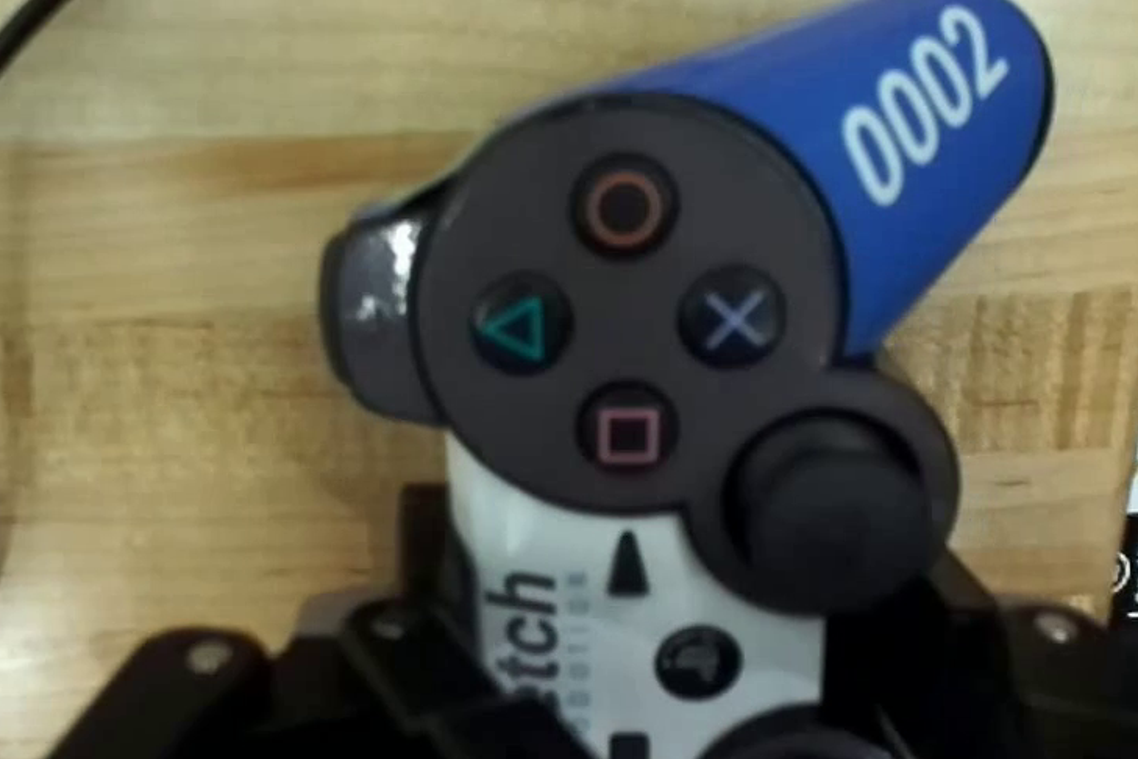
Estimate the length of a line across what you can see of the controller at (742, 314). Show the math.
Real size ≈ 6.5 cm
Opposite edges: (621, 77), (887, 594)
Size in the image = √((887 - 621)² + (594 - 77)²) = 581 px
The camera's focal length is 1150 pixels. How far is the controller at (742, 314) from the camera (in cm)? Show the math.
Depth = focal length × real size / size in the image = 1150 × 6.5 / 581 = 12.9 cm
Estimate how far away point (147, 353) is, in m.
0.177
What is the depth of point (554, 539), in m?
0.136
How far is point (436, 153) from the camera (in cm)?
16.9
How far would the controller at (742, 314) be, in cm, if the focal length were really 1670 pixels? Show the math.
Depth = focal length × real size / size in the image = 1670 × 6.5 / 581 = 18.7 cm
